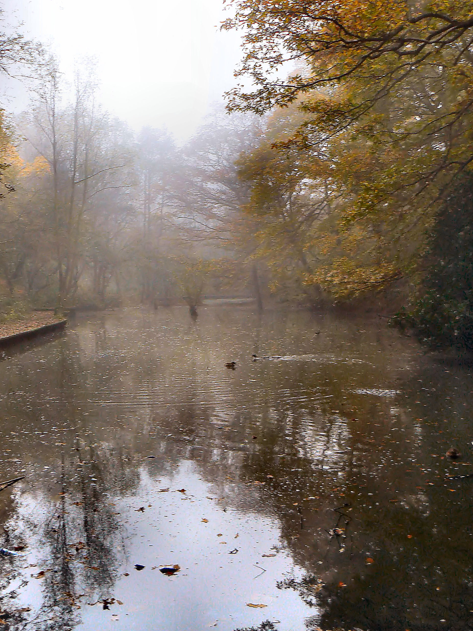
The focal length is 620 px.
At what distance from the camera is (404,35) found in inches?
446

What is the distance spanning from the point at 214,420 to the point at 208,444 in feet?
3.90

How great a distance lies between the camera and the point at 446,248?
13.0 meters

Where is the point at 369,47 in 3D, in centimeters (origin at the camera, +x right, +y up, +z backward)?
(234, 470, -1093)

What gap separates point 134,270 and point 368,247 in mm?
29101

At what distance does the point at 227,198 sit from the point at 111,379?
101ft

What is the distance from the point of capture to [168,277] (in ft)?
148

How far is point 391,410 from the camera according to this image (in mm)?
8633

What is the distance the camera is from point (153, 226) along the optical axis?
5025 cm

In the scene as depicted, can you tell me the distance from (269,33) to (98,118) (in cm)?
3175

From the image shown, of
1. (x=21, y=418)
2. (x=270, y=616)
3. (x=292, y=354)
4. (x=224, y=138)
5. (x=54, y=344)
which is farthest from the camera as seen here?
(x=224, y=138)

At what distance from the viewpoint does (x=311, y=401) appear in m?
9.32

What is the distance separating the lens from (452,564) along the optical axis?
392cm

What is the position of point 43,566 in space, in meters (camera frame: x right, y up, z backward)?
(-1.19, -1.55, -3.86)

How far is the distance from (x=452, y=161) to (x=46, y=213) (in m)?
27.9

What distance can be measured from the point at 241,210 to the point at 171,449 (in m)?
27.7

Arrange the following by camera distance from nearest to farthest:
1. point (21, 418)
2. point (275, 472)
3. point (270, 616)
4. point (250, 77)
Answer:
1. point (270, 616)
2. point (275, 472)
3. point (21, 418)
4. point (250, 77)

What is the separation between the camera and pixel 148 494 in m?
5.31

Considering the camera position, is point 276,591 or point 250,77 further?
point 250,77

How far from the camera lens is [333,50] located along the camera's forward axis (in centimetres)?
1101

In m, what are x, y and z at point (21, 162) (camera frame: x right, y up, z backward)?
(-12.12, 8.63, -34.81)

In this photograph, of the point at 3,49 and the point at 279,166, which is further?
the point at 279,166

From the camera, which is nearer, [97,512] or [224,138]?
[97,512]
